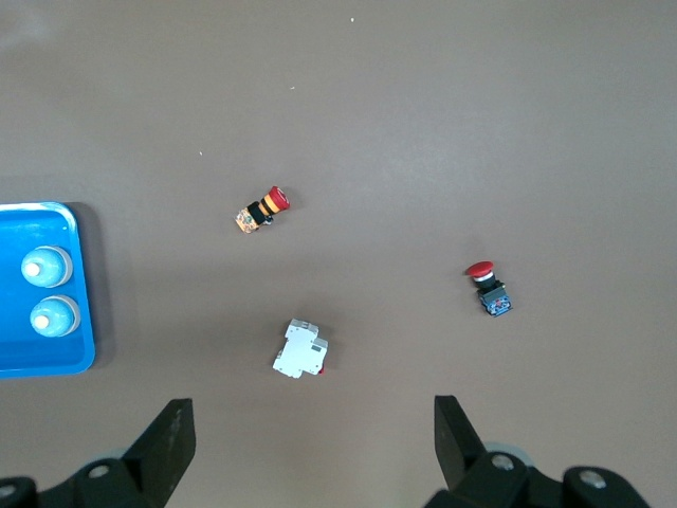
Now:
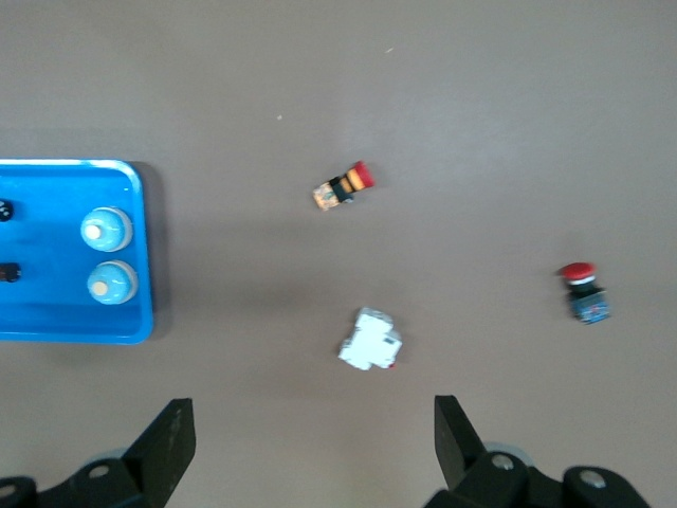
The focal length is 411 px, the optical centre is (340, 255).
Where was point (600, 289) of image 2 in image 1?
[502, 284]
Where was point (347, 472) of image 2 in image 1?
[293, 481]
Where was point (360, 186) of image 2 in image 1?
[276, 209]
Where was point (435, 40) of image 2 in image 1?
[331, 77]
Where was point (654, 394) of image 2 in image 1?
[564, 376]
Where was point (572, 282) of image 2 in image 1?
[477, 279]
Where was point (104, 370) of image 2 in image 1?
[51, 403]
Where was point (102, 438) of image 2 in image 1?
[51, 472]
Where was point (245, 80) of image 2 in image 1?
[167, 123]
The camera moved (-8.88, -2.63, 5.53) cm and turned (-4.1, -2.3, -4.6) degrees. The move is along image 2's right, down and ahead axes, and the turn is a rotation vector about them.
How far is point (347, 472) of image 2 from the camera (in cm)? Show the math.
In image 1: (293, 481)
Lens distortion: small
With the camera's turn undone = (293, 481) rotated by (4.1, 2.3, 4.6) degrees = (295, 440)
Shift in x = 295 − 347 = -52 px
Pixels from centre = 295 − 340 = -45 px
Depth = (focal length × move right − pixels from centre × move ahead) ÷ shift = (411 × (-8.88) − (-45) × 5.53) ÷ (-52) = (-3649.68 − (-248.85)) ÷ (-52) = -3400.83 ÷ (-52) = 65.4 cm
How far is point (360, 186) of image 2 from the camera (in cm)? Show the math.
In image 1: (276, 209)
Lens distortion: small
With the camera's turn undone = (276, 209) rotated by (4.1, 2.3, 4.6) degrees = (297, 175)
Shift in x = 297 − 360 = -63 px
Pixels from centre = 297 − 340 = -43 px
Depth = (focal length × move right − pixels from centre × move ahead) ÷ shift = (411 × (-8.88) − (-43) × 5.53) ÷ (-63) = (-3649.68 − (-237.79)) ÷ (-63) = -3411.89 ÷ (-63) = 54.2 cm
